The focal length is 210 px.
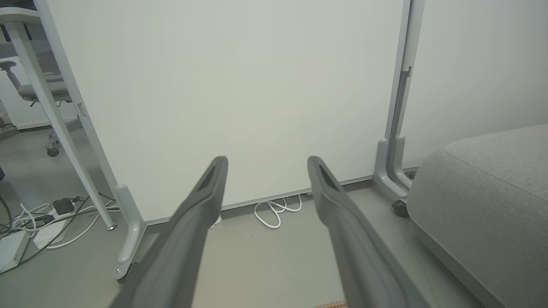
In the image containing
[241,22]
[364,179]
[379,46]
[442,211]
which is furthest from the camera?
[364,179]

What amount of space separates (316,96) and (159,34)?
0.479 meters

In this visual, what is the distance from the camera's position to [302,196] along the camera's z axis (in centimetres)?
91.8

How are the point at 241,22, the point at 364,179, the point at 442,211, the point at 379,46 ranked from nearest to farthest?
the point at 442,211 → the point at 241,22 → the point at 379,46 → the point at 364,179

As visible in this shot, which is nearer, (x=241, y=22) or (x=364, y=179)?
(x=241, y=22)

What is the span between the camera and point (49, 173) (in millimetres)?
1376

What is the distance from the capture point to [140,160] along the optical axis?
0.652m

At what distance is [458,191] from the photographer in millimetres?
452

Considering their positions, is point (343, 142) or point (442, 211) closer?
point (442, 211)

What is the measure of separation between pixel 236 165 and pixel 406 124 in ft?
2.221

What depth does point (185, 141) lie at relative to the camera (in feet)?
2.159

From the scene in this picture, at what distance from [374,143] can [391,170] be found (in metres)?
0.168

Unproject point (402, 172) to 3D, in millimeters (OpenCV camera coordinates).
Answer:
(545, 108, 878)

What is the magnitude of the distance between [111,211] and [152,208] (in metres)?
0.383

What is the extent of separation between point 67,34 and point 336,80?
29.36 inches

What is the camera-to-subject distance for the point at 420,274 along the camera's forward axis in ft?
1.848

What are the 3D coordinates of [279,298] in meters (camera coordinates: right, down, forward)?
(0.015, 0.404, 0.544)

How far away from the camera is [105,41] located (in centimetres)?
51.1

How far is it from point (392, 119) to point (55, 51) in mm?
1060

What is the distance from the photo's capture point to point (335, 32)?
0.620 metres

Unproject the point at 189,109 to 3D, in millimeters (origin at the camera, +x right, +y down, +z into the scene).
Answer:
(-253, -113, 621)

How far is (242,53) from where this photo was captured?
0.592 meters

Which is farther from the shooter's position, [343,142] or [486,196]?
[343,142]
